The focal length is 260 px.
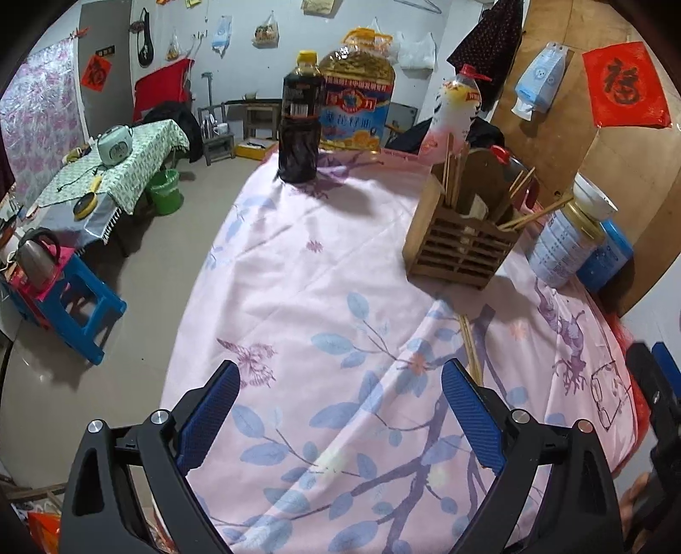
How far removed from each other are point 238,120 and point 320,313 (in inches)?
100.67

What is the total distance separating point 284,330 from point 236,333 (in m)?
0.06

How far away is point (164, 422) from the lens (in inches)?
2.44

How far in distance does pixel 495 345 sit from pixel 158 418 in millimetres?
391

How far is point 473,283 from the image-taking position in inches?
14.82

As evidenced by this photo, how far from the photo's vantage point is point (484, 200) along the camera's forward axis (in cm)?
32.4

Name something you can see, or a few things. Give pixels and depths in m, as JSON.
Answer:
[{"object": "loose chopsticks", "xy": [470, 350], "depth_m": 0.318}, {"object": "holder", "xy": [462, 247], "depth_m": 0.329}]

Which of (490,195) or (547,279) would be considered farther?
(547,279)

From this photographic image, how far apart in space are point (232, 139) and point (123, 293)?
1588 millimetres

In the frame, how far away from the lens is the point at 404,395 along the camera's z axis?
271 millimetres

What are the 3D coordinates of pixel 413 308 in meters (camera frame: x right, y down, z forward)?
(0.097, 0.024, 0.347)

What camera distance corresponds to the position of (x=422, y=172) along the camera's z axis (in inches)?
22.45

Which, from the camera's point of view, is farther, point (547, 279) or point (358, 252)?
point (547, 279)

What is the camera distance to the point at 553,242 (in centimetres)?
39.3

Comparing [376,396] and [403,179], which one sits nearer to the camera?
[376,396]

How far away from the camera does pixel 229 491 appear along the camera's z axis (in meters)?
0.18

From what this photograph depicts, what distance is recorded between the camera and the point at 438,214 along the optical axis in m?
0.30

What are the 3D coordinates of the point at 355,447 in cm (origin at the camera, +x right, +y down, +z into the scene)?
(1.4, 15.8, 23.0)
